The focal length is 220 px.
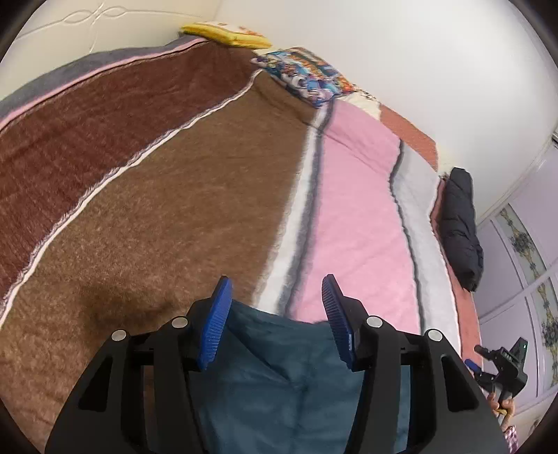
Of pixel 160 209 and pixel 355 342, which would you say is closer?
pixel 355 342

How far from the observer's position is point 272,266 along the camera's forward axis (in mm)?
324

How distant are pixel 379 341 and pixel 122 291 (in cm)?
25.8

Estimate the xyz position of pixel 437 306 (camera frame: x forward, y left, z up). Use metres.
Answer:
(0.469, -0.471, -0.225)

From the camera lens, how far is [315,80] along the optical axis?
27.08 inches

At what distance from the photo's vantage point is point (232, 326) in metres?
0.22

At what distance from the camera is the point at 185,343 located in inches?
2.52

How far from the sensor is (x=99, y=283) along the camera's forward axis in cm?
18.5

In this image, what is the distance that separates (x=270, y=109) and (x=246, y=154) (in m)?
0.34

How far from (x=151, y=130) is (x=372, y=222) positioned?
0.57 m

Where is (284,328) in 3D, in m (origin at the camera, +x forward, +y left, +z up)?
(0.239, -0.009, -0.118)

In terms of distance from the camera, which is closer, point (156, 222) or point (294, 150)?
point (156, 222)

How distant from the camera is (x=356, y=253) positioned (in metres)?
0.42

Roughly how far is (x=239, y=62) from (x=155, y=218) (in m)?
0.76

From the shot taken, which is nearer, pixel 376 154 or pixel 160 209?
pixel 160 209

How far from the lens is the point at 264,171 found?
1.450ft

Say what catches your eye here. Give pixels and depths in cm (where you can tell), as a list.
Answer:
- dark teal padded jacket [279, 377]: 20.2 cm
- blanket [174, 217]: 28.9 cm
- black jacket [460, 227]: 70.5 cm
- wardrobe [523, 272]

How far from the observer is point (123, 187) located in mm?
269
